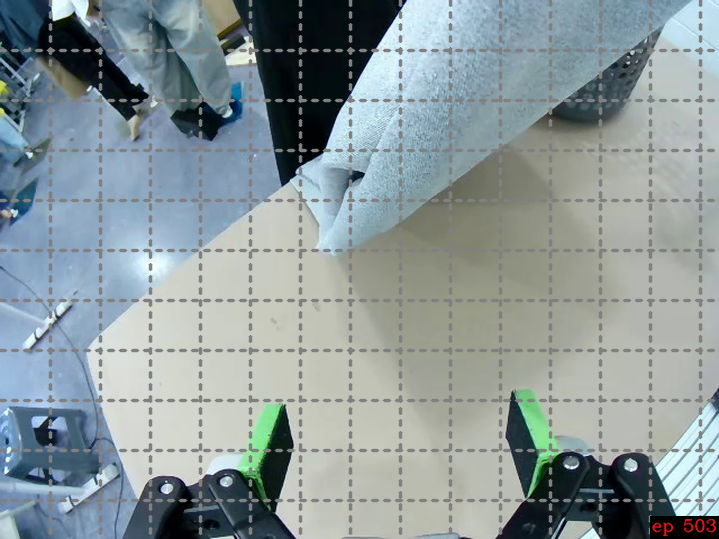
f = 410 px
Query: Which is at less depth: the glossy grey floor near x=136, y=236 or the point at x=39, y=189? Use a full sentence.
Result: When the glossy grey floor near x=136, y=236 and the point at x=39, y=189 are compared by distance to the camera, the closer is the glossy grey floor near x=136, y=236.
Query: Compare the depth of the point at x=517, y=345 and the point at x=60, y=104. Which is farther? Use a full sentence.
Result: Comparing the point at x=60, y=104 and the point at x=517, y=345, the more distant object is the point at x=60, y=104.
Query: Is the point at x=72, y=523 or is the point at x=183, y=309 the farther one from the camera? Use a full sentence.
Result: Given the point at x=72, y=523 and the point at x=183, y=309, the farther one from the lens is the point at x=72, y=523.
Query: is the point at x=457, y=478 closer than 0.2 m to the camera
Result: No
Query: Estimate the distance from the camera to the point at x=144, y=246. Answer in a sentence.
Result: The distance between the camera and the point at x=144, y=246 comes out to 1.73 m.
